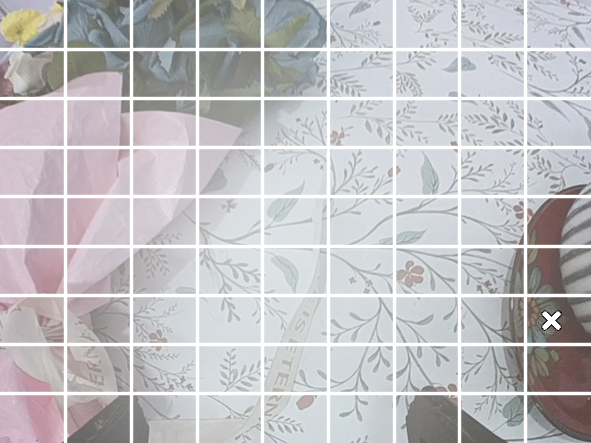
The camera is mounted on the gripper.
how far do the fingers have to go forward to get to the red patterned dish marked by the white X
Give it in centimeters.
4.9 centimetres along the approach axis.
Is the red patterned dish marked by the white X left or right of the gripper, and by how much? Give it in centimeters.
Close to 15.9 centimetres right.
